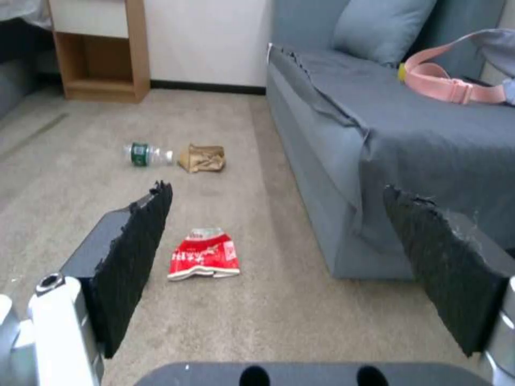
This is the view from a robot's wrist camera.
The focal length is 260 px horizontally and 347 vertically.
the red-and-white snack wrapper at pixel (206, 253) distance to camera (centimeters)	66
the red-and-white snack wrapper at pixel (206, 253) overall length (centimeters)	15
